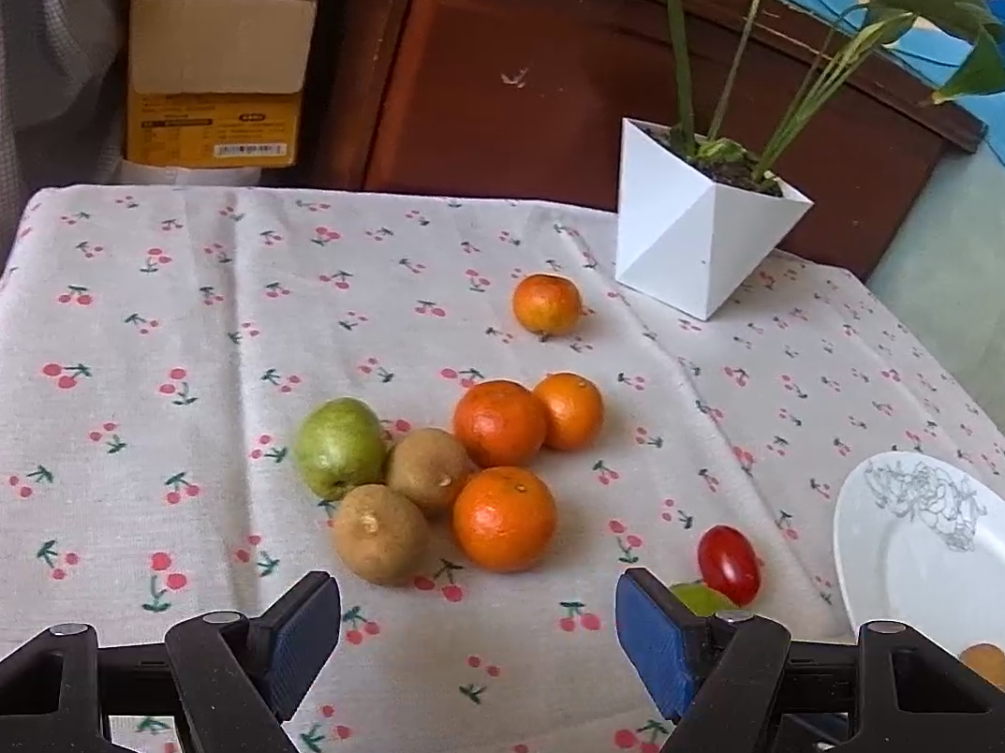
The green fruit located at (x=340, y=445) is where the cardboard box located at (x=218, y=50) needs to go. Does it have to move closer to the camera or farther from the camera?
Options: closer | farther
closer
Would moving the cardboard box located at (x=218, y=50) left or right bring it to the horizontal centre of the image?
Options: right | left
right
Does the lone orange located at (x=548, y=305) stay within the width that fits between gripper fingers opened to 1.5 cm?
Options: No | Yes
No
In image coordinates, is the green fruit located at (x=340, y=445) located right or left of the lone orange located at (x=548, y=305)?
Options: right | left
left
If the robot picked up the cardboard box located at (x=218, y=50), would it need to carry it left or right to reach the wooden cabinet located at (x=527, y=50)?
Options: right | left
right
